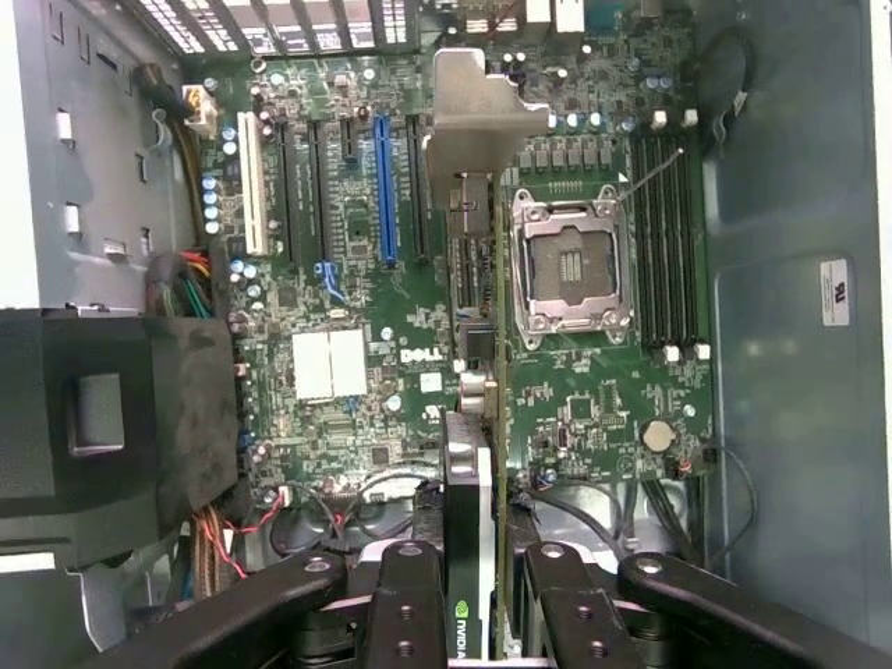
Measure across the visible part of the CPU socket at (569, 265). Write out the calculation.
Real span ~ 8.3 cm
Opposite edges: (565, 202), (575, 331)
Span in the image = sqrt((575 - 565)**2 + (331 - 202)**2) = 129 px
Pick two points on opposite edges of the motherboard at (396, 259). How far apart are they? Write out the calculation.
Real span ~ 30.7 cm
Opposite edges: (224, 268), (703, 244)
Span in the image = sqrt((703 - 224)**2 + (268 - 244)**2) = 480 px
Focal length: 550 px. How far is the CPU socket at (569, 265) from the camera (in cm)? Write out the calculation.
Distance = focal length * real span / span in the image = 550 * 8.3 / 129 = 35.4 cm
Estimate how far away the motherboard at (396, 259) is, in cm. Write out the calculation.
Distance = focal length * real span / span in the image = 550 * 30.7 / 480 = 35.2 cm
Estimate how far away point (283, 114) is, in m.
0.34
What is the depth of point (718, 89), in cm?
33.0
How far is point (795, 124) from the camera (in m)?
0.27
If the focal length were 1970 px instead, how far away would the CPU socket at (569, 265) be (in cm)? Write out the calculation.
Distance = focal length * real span / span in the image = 1970 * 8.3 / 129 = 126.8 cm
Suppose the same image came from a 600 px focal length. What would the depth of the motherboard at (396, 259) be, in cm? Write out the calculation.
Distance = focal length * real span / span in the image = 600 * 30.7 / 480 = 38.4 cm
